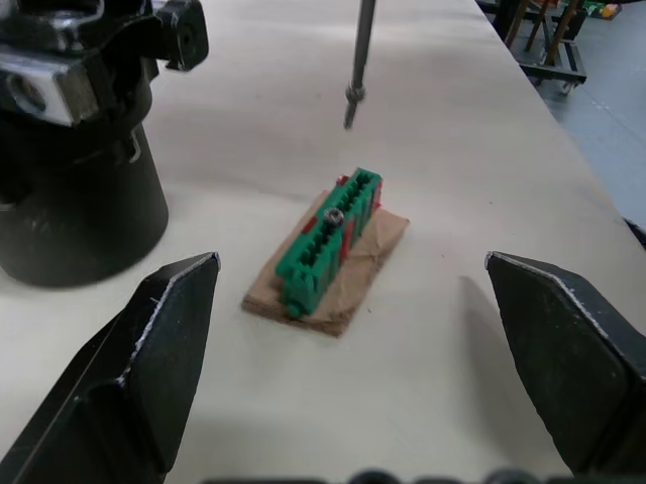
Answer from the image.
Measured in 3D, the distance from the flat tan-and-green block near x=327, y=246 to the surface at x=248, y=41 is 18.3 centimetres.
In camera coordinates, the flat tan-and-green block near x=327, y=246 has a depth of 10.0 centimetres.
In this image, the surface at x=497, y=194 is behind the surface at x=518, y=266 by roughly 5.4 centimetres.
From the viewpoint of this photo, the surface at x=248, y=41 is 23.2 centimetres away.
The photo places the surface at x=532, y=147 at a depth of 16.5 centimetres.
Comparing the surface at x=101, y=71 with the surface at x=228, y=150, the object at greater depth is the surface at x=228, y=150.
